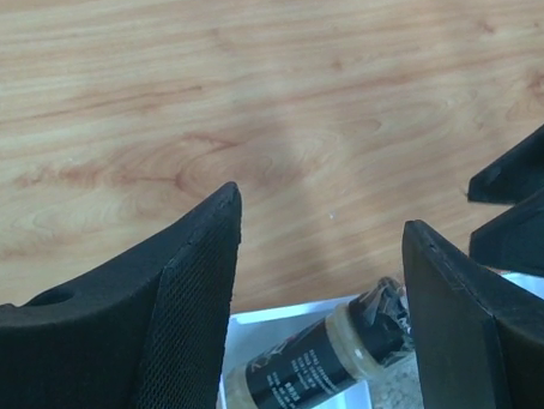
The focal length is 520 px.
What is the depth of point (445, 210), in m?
0.38
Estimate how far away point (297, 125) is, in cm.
35.8
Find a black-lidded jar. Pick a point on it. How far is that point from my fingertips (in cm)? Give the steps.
Where the fingertips would meet: pixel (320, 224), depth ≈ 14.9 cm
Black-lidded jar: pixel (340, 353), depth ≈ 25.2 cm
Forward = object depth - fingertip depth = 25.2 - 14.9 = 10.3 cm
Right of the fingertips ≈ 0.9 cm
Down from the fingertips ≈ 7.6 cm
Distance = sqrt(forward^2 + right^2 + down^2) = sqrt(10.3^2 + 0.9^2 + 7.6^2) = 12.8 cm
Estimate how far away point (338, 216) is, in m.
0.35
